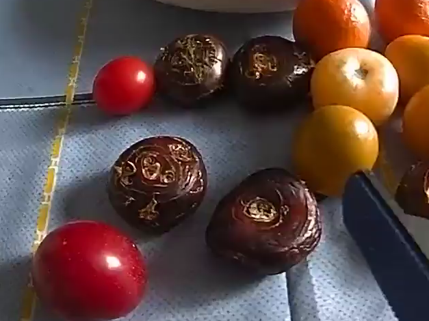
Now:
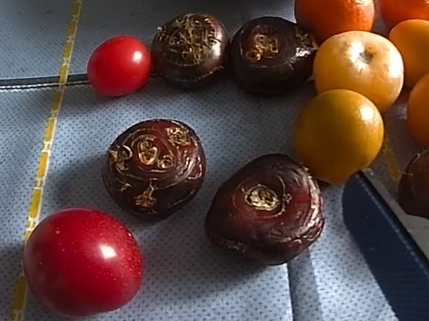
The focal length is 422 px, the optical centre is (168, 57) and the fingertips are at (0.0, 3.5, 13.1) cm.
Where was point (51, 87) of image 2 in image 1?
[58, 106]
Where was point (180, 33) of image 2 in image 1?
[182, 53]
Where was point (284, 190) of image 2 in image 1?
[282, 202]
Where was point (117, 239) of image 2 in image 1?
[121, 249]
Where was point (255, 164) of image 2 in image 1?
[254, 178]
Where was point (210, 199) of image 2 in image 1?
[211, 211]
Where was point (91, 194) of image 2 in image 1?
[96, 209]
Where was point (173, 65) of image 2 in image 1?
[175, 84]
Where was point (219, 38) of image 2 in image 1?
[220, 58]
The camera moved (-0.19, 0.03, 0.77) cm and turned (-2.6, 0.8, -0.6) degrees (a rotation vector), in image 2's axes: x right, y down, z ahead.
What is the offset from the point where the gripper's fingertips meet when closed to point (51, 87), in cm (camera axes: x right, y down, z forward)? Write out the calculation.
In image 1: (58, 106)
Lens distortion: small
With the camera's turn undone = (58, 106) rotated by (2.6, -0.8, 0.6) degrees = (52, 86)
Disparity in x = 52 - 51 = 1 px, too small to triangulate
Estimated depth ≈ 22.3 cm
Right of the camera = (x - centre x) × depth / focal length = (51 - 168) × 22.3 / 422 = -6.2 cm
Down from the camera = (y - centre y) × depth / focal length = (87 - 57) × 22.3 / 422 = 1.6 cm
From the fingertips = (right, down, depth) - fingertips = (-6.2, 1.6, 22.3) - (0.0, 3.5, 13.1) = (-6.2, -1.9, 9.2) cm
Between the fingers? no
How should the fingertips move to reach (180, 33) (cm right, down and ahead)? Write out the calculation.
In image 1: (182, 53)
Lens distortion: small
With the camera's turn undone = (182, 53) rotated by (2.6, -0.8, 0.6) degrees = (176, 34)
Disparity in x = 176 - 180 = -4 px, too small to triangulate
Estimated depth ≈ 20.8 cm
Right of the camera = (x - centre x) × depth / focal length = (180 - 168) × 20.8 / 422 = 0.6 cm
Down from the camera = (y - centre y) × depth / focal length = (33 - 57) × 20.8 / 422 = -1.2 cm
From the fingertips = (right, down, depth) - fingertips = (0.6, -1.2, 20.8) - (0.0, 3.5, 13.1) = (0.6, -4.7, 7.7) cm
Between the fingers? no
